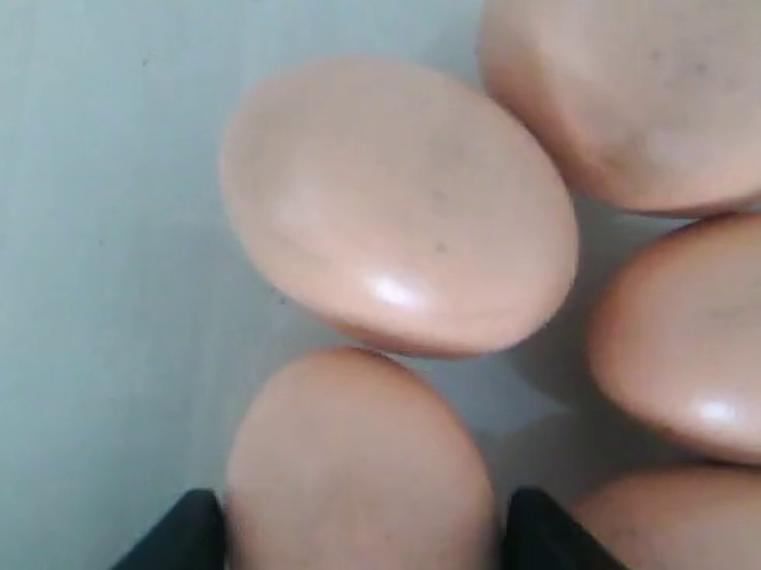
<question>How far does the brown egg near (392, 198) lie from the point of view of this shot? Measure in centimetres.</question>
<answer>10.3 cm.</answer>
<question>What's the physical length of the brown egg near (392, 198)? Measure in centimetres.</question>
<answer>5.6 cm.</answer>
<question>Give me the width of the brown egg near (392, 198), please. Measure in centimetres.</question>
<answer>3.9 cm.</answer>
